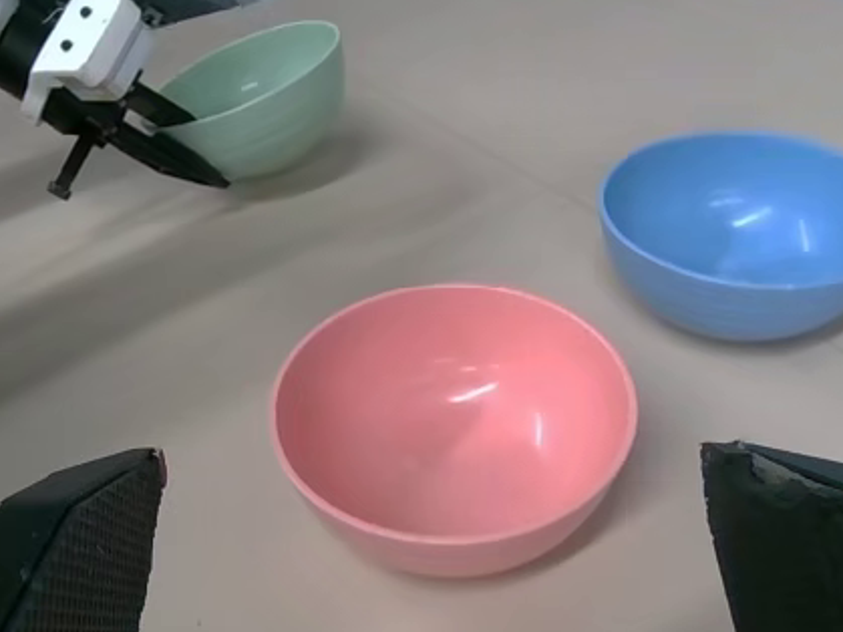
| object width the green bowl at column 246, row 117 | 4.4 in |
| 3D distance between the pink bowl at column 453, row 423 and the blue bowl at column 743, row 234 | 7.4 in |
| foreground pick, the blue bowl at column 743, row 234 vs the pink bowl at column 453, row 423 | the pink bowl |
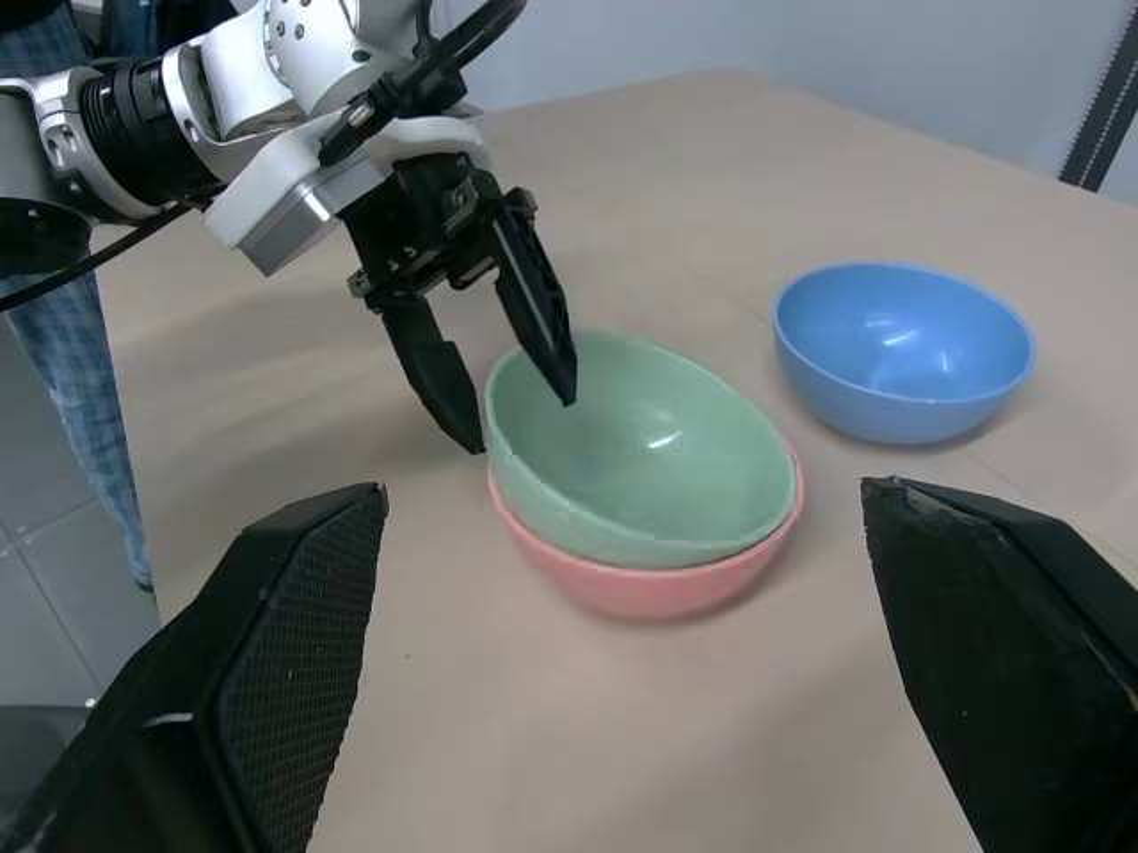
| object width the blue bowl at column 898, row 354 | 5.0 in |
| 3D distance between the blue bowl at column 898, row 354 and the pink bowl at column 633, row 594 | 9.9 in |
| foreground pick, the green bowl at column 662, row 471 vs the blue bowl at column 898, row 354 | the green bowl |
